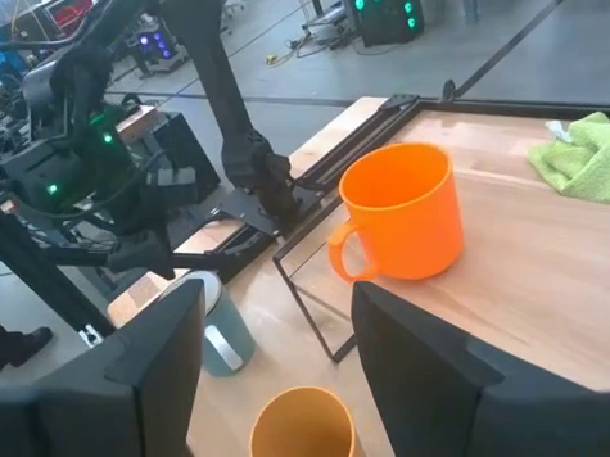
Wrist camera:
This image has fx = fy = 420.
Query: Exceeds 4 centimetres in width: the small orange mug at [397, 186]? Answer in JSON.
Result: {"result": true}
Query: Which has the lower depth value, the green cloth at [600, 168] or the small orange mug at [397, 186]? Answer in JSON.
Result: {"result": "small orange mug"}
